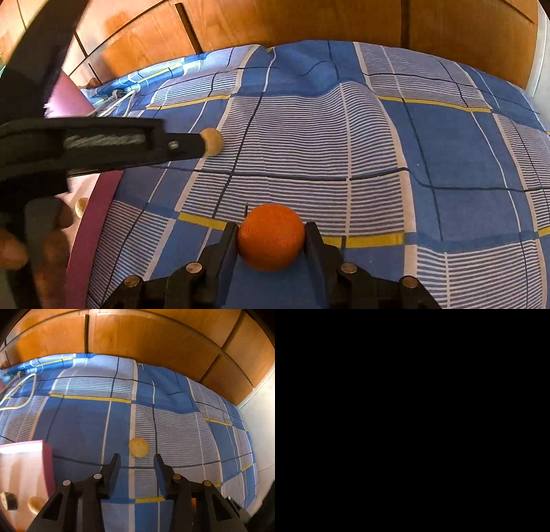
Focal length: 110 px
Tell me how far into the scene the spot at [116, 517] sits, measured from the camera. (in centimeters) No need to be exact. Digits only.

10

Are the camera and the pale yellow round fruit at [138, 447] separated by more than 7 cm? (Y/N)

Y

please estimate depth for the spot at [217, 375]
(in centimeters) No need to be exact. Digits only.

27

